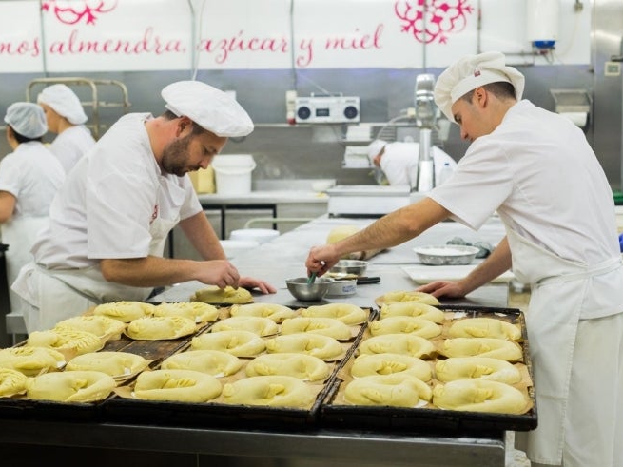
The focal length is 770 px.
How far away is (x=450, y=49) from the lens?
22.7ft

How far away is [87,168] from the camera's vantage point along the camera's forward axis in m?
2.59

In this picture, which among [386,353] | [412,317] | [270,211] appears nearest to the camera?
[386,353]

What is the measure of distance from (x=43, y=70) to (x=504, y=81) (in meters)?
5.94

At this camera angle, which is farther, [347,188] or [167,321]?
[347,188]

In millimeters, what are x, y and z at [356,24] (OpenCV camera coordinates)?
(403, -1889, 6940)

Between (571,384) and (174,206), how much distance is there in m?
1.50

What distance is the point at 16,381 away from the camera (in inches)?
63.0

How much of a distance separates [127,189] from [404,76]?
4.94 m

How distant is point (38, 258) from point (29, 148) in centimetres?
215

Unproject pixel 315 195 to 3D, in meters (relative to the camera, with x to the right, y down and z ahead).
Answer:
(0.03, -0.33, 6.67)

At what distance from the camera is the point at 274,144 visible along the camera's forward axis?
7.31 metres

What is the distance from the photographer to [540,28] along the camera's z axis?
6605 mm

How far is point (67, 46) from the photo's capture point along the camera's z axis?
723cm

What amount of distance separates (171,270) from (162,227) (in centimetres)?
31

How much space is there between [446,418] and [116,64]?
21.1 ft

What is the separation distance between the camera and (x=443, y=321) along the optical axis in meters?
2.25

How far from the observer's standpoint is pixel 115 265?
2.50 metres

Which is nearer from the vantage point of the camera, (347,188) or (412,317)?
(412,317)

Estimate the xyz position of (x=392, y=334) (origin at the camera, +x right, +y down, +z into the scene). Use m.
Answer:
(0.21, 0.26, 2.00)

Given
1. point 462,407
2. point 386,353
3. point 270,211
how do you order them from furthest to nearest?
1. point 270,211
2. point 386,353
3. point 462,407

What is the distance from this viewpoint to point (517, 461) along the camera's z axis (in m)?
3.26

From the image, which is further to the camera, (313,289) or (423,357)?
(313,289)
